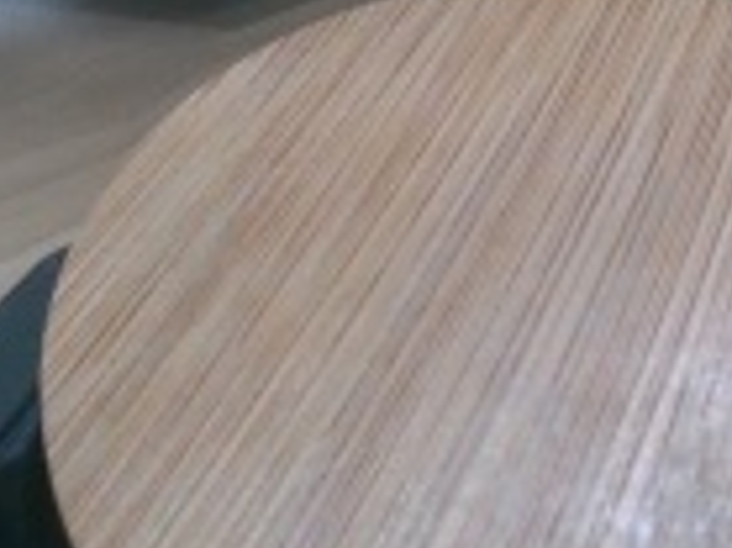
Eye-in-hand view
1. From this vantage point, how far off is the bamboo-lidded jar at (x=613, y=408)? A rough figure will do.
6 cm
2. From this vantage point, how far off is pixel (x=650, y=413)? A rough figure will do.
6 cm
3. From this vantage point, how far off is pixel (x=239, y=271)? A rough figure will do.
7 cm
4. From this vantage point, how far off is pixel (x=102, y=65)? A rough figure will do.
21 cm
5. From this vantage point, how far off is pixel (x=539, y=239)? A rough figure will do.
7 cm
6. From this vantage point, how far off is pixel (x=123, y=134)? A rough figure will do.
20 cm
